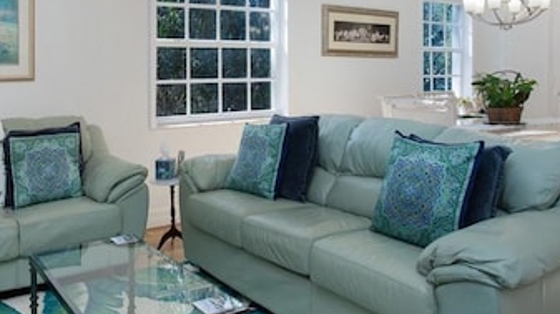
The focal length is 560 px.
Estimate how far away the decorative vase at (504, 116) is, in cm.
413.1
